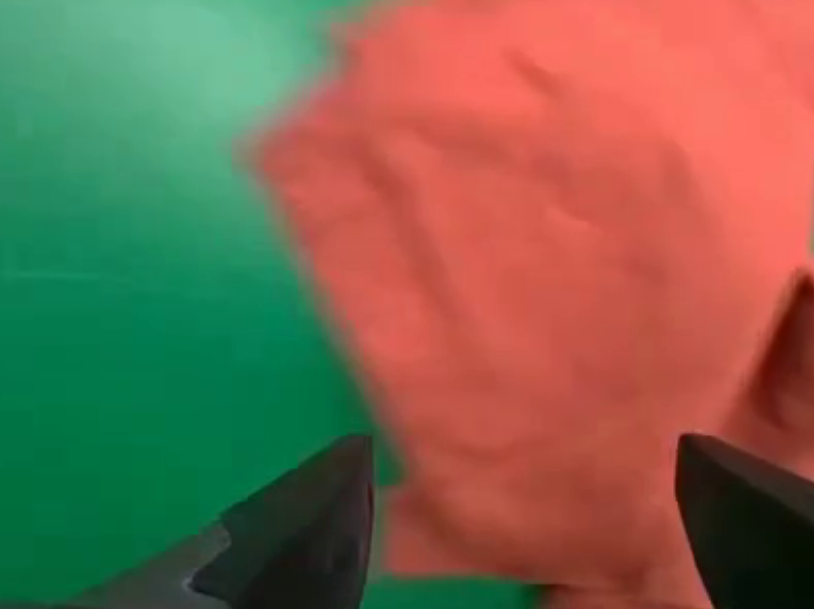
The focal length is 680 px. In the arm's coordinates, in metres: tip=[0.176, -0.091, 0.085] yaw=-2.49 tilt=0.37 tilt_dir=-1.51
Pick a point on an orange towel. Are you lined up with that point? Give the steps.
Orange towel: pixel (542, 166)
Where the gripper would land: (447, 398)
Gap right in the image ≈ 0.026 m
Gap up in the image ≈ 0.064 m
Image right, in the arm's axes = (cos(yaw), sin(yaw)) = (cos(-2.49), sin(-2.49)) = (-0.795, -0.606)
Image up, in the arm's axes = (-sin(yaw), cos(yaw)) = (0.606, -0.795)
Move = gap right × image right + gap up × image up = 0.026 × (-0.795, -0.606) + 0.064 × (0.606, -0.795) = (0.018, -0.067) m
Goal = tip + move = (0.176, -0.091) + (0.018, -0.067) = (0.194, -0.158) m
Length of the move = √(0.018² + (-0.067)²) = 0.069 m
Lined up (within 0.02 m)? 0.069 ≥ 0.02, so no
